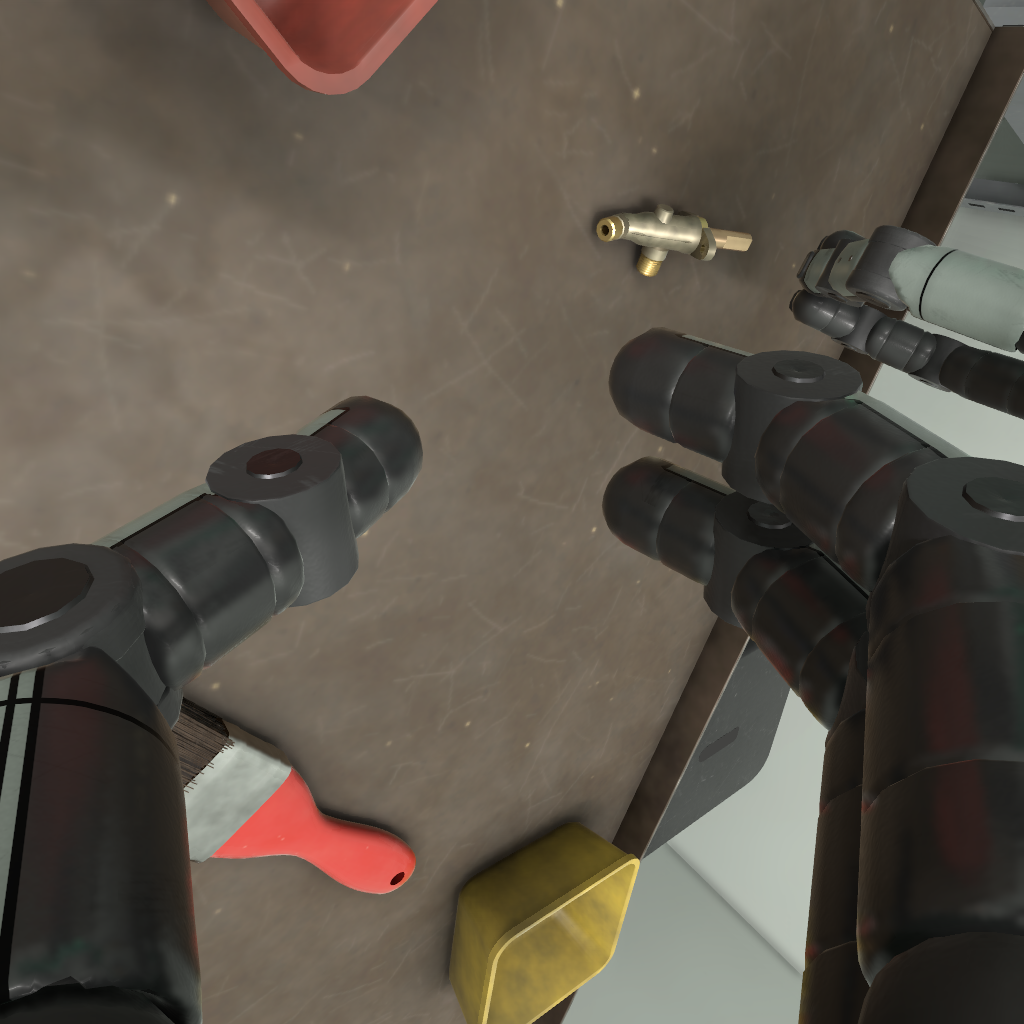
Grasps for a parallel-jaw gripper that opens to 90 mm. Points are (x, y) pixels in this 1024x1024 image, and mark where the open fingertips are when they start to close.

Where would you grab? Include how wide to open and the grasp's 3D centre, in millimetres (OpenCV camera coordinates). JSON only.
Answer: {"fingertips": [[646, 176], [678, 265]], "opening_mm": 44, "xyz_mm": [61, -117, 308]}

